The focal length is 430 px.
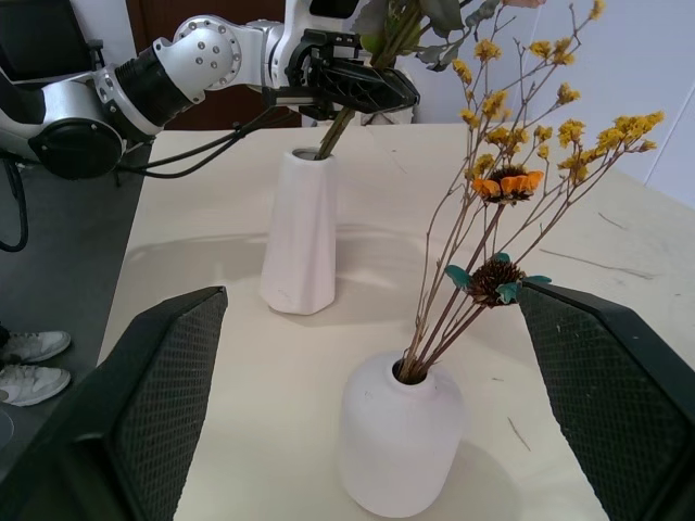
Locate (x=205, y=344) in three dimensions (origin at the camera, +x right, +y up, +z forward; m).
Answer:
(-0.028, -0.018, 0.090)

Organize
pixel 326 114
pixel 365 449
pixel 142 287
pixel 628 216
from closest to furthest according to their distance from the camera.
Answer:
pixel 365 449, pixel 326 114, pixel 142 287, pixel 628 216

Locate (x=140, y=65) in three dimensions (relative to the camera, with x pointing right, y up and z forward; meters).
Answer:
(-0.164, 0.158, 0.351)

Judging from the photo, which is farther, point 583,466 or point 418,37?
point 418,37

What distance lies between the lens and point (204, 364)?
0.291ft

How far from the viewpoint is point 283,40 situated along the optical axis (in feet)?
1.055

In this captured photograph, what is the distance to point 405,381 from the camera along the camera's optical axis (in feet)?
0.772

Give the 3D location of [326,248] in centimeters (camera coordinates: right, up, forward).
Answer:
(-1.1, 0.8, 36.5)

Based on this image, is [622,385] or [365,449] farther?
[365,449]

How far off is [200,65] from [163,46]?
0.034 m

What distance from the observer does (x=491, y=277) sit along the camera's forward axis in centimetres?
20.7

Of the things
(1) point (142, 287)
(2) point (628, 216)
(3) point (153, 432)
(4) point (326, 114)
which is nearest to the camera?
(3) point (153, 432)

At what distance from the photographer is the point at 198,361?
8.5 centimetres

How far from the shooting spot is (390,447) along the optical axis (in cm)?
23.1

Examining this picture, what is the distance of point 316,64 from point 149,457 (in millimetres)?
289

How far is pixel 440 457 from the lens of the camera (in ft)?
0.753

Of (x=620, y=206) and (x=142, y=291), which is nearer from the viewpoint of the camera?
(x=142, y=291)

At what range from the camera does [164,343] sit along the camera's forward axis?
0.229 feet

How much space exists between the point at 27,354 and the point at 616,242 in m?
1.351

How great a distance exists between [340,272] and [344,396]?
227 millimetres

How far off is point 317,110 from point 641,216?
1.809 ft

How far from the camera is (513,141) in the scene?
21.0cm

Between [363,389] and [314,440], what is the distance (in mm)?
91
